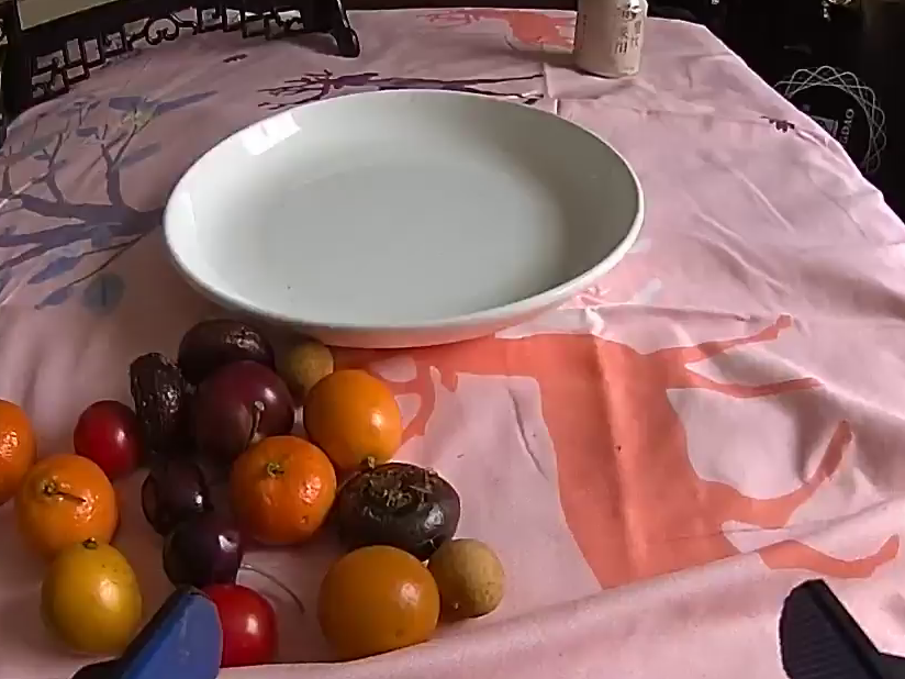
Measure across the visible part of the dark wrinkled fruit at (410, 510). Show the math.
True span ≈ 4.1 cm
Endpoints: (336, 498), (459, 518)
Span in the image = √((459 − 336)² + (518 − 498)²) = 125 px
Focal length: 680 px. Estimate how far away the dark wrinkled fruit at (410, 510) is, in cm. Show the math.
Distance = focal length × true span ÷ span in the image = 680 × 4.1 ÷ 125 = 22.3 cm
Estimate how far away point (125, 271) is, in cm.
33.0
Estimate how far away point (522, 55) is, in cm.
59.9
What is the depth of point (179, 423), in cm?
23.3
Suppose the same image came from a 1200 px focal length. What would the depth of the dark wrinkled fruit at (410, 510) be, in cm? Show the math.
Distance = focal length × true span ÷ span in the image = 1200 × 4.1 ÷ 125 = 39.4 cm
